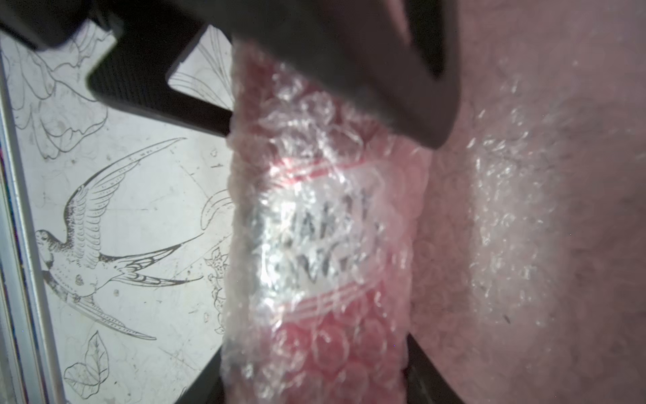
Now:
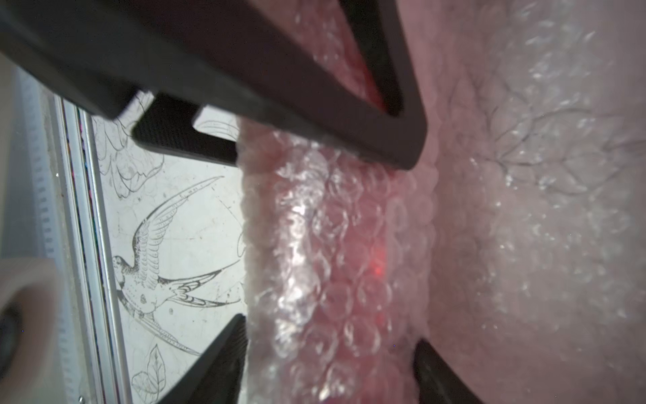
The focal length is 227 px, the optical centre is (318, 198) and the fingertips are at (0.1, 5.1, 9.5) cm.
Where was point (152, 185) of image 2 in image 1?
[91, 144]
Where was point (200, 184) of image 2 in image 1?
[155, 146]
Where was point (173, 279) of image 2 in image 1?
[119, 256]
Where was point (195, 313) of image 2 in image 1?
[148, 294]
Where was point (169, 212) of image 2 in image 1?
[114, 178]
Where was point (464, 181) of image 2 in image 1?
[453, 166]
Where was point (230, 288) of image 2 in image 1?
[191, 264]
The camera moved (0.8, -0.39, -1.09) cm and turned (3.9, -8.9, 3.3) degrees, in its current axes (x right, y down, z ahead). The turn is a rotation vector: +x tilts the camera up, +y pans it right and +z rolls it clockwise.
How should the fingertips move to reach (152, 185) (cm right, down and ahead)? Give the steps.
Same point in image 1: (91, 144)
Lens distortion: small
Corrected for the turn = (91, 144) rotated by (-3.9, 8.9, -3.3) degrees = (153, 176)
Shift in y = 176 - 185 = -9 px, too small to triangulate
Depth ≈ 18.6 cm
Right of the camera = (x - centre x) * depth / focal length = (152 - 318) * 18.6 / 227 = -13.6 cm
Down from the camera = (y - centre y) * depth / focal length = (185 - 198) * 18.6 / 227 = -1.1 cm
From the fingertips = (right, down, depth) - fingertips = (-13.6, -1.1, 18.6) - (0.1, 5.1, 9.5) = (-13.7, -6.2, 9.1) cm
Would the fingertips close on that exact spot? no
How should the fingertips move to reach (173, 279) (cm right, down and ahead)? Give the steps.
Same point in image 1: (119, 256)
Lens distortion: small
Corrected for the turn = (119, 256) rotated by (-3.9, 8.9, -3.3) degrees = (175, 275)
Shift in y = 275 - 279 = -4 px, too small to triangulate
Depth ≈ 18.3 cm
Right of the camera ≈ -11.7 cm
Down from the camera ≈ 6.1 cm
From the fingertips = (right, down, depth) - fingertips = (-11.7, 6.1, 18.3) - (0.1, 5.1, 9.5) = (-11.8, 1.0, 8.8) cm
Would the fingertips close on that exact spot? no
